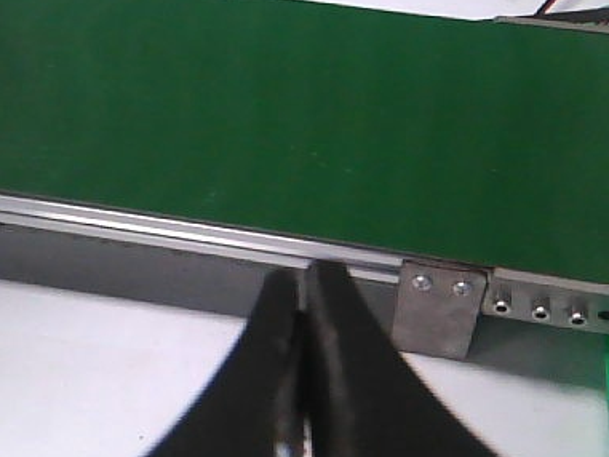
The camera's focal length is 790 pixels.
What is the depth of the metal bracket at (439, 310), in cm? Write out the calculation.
Physical span: about 3.3 cm
Endpoints: (397, 304), (477, 316)
Span in the image = sqrt((477 - 397)^2 + (316 - 304)^2) = 81 px
Depth = focal length * physical span / span in the image = 790 * 3.3 / 81 = 32.2 cm
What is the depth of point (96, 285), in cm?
36.8
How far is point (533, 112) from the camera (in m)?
0.359
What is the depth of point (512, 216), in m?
0.320
